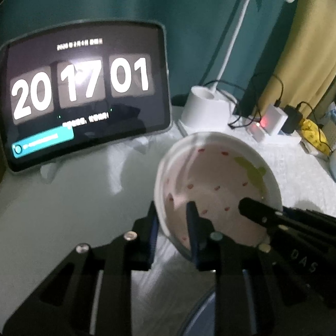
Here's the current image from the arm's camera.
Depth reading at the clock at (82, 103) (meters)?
The depth is 0.160 meters.

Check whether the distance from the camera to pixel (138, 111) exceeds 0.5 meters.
No

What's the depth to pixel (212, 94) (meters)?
Approximately 0.235 meters.

